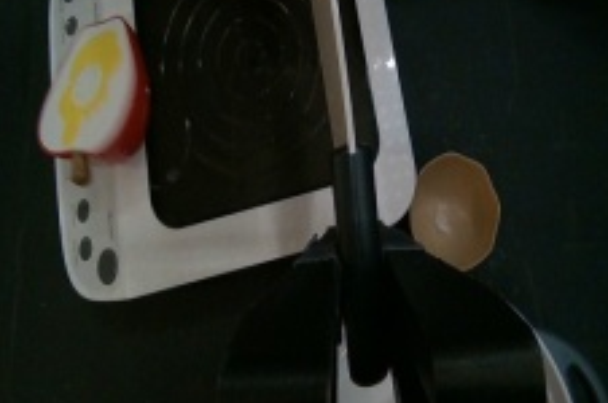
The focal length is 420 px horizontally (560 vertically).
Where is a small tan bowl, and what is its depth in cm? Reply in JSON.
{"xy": [456, 208], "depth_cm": 20.3}
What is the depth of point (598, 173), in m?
0.228
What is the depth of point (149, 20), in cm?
21.7
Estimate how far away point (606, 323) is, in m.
0.213
